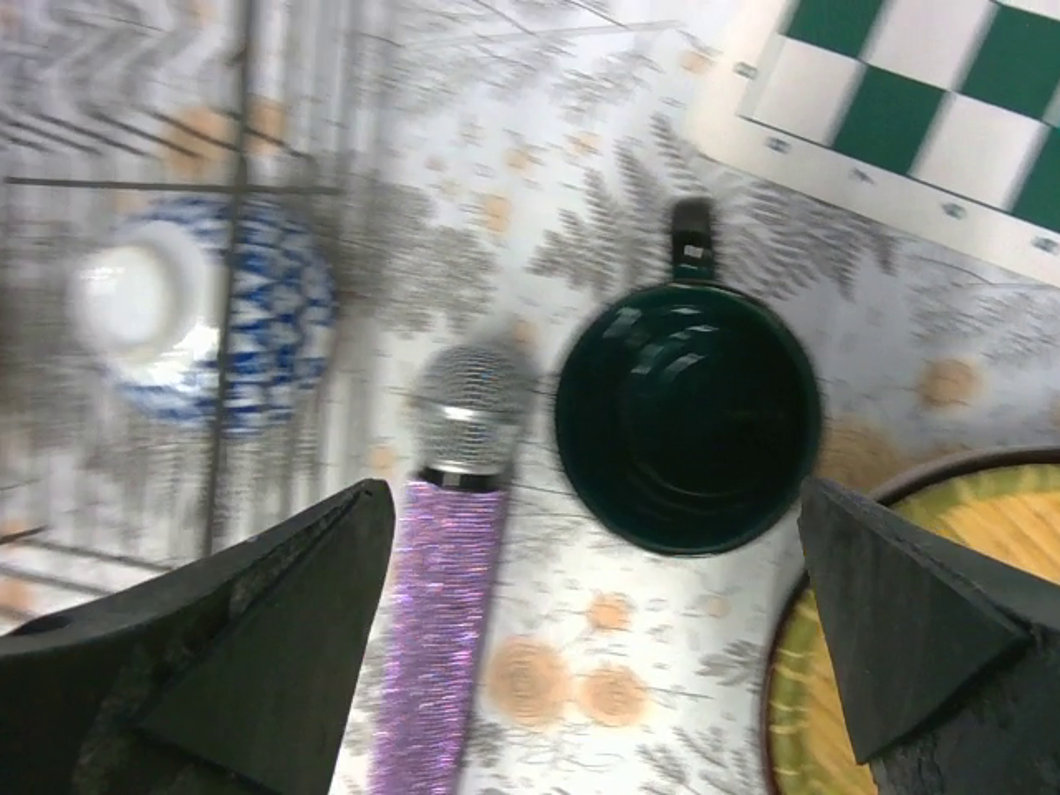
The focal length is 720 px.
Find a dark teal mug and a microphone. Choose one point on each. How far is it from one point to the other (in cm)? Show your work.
Dark teal mug: at (686, 413), depth ≈ 30.8 cm
Microphone: at (476, 380), depth ≈ 29.1 cm
Gap in the image plane ≈ 8.8 cm
Depth gap = 30.8 - 29.1 = 1.7 cm
Total distance = √(gap in the image plane² + depth gap²) = √(8.8² + 1.7²) = 9.0 cm
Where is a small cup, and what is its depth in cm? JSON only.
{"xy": [149, 282], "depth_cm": 28.8}
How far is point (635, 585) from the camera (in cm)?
32.1
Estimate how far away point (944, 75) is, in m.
0.28
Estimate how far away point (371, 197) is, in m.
0.35
